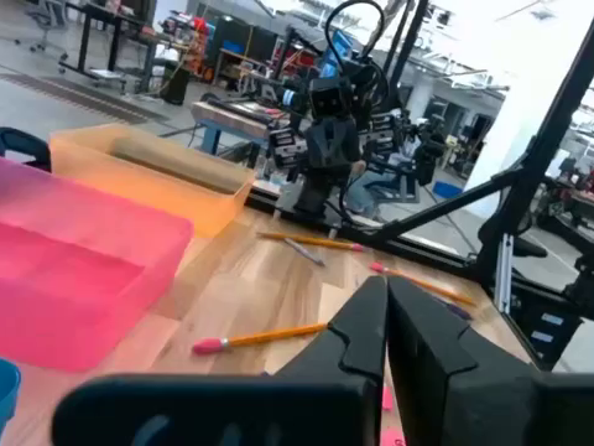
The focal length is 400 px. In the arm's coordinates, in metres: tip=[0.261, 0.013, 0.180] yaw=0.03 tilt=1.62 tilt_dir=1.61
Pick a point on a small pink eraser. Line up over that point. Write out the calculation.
Small pink eraser: at (208, 346)
Going straight down, the gripper lands: below the image
Error right in the image ≈ -0.081 m
Error up in the image ≈ 0.212 m
Image right, in the arm's axes = (cos(yaw), sin(yaw)) = (cos(0.03), sin(0.03)) = (1.000, 0.030)
Image up, in the arm's axes = (-sin(yaw), cos(yaw)) = (-0.030, 1.000)
Move = error right · image right + error up · image up = -0.081 · (1.000, 0.030) + 0.212 · (-0.030, 1.000) = (-0.087, 0.210) m
Target = tip + move = (0.261, 0.013) + (-0.087, 0.210) = (0.174, 0.223) m
Length of the move = √((-0.087)² + 0.210²) = 0.227 m
Already lined up (within 0.02 m)? 0.227 ≥ 0.02, so no
